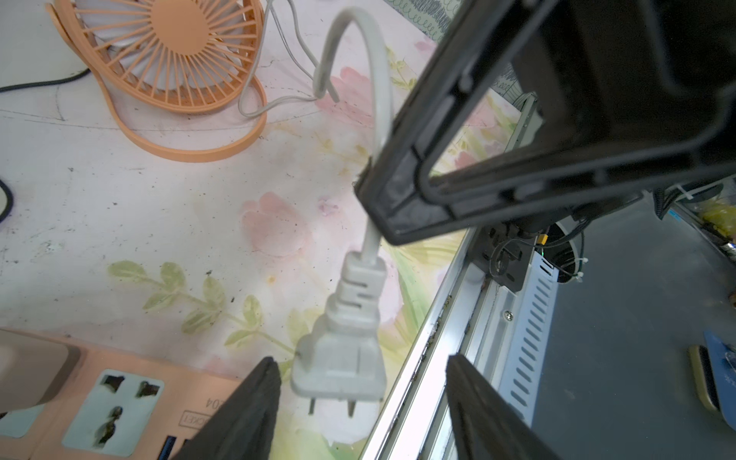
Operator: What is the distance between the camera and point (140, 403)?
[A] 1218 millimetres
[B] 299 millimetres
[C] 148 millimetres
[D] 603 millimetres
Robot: [C] 148 millimetres
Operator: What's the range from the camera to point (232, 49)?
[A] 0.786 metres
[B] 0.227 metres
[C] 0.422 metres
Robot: [B] 0.227 metres
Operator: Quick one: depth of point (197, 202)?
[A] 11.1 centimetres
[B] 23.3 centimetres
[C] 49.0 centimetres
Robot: [B] 23.3 centimetres
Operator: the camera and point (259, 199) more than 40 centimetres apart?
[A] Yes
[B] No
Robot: [B] No
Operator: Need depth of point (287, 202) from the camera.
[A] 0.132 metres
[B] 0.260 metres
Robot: [B] 0.260 metres
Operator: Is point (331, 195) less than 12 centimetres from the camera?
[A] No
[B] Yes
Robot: [A] No
